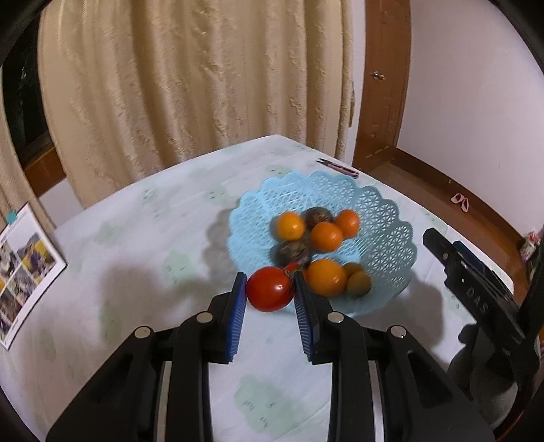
The width of the red tomato near (269, 292) is 2.6 cm.
The camera sees the light blue lattice basket at a depth of 23.3 cm.
